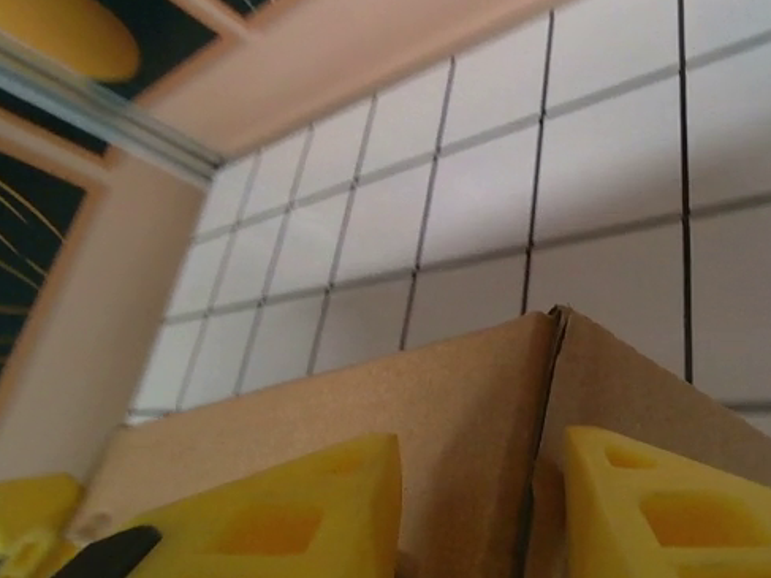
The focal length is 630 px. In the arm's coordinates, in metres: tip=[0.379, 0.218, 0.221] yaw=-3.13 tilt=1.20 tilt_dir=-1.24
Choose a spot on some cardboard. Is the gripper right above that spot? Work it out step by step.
Cardboard: pixel (478, 407)
Going straight down, the gripper lands at: (503, 471)
Error right in the image ≈ -0.008 m
Error up in the image ≈ 0.013 m
Image right, in the arm's axes = (cos(yaw), sin(yaw)) = (cos(-3.13), sin(-3.13)) = (-1.000, -0.012)
Image up, in the arm's axes = (-sin(yaw), cos(yaw)) = (0.012, -1.000)
Move = error right × image right + error up × image up = -0.008 × (-1.000, -0.012) + 0.013 × (0.012, -1.000) = (0.008, -0.013) m
Goal = tip + move = (0.379, 0.218) + (0.008, -0.013) = (0.387, 0.205) m
Distance to move = √(0.008² + (-0.013)²) = 0.015 m
Lined up (within 0.02 m)? 0.015 < 0.02, so yes
